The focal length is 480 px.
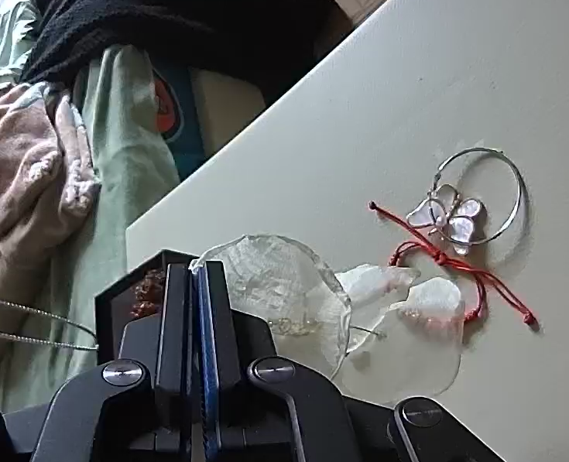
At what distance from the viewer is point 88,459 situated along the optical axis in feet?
0.184

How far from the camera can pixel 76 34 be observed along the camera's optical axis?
2.164 feet

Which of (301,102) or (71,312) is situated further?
(71,312)

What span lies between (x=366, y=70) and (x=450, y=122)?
0.248ft

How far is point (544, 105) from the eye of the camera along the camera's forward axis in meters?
0.204

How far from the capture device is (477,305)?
0.719ft

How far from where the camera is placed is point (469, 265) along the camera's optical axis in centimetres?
22.5

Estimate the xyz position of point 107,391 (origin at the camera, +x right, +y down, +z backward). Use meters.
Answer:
(-0.027, 0.027, -0.071)

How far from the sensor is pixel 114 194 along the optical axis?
535 mm

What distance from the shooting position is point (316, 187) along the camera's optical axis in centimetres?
30.8

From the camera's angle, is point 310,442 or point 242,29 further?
point 242,29

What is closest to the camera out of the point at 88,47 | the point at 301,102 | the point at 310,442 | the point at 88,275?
the point at 310,442

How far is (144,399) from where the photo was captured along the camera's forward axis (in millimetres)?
75

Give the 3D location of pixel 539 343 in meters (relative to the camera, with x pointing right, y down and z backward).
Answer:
(0.118, 0.054, -0.192)

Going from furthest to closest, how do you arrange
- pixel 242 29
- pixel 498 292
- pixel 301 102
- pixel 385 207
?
pixel 242 29 > pixel 301 102 > pixel 385 207 > pixel 498 292

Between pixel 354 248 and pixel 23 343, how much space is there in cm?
56.7

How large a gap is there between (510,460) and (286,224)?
0.205 m

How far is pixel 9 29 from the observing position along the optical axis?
99.0cm

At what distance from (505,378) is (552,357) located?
0.024 metres

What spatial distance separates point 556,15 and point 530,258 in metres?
0.121

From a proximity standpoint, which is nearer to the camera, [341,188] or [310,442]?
[310,442]

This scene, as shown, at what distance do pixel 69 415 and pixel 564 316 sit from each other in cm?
19.9

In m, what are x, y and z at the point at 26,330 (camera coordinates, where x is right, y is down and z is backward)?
(-0.368, 0.160, -0.621)
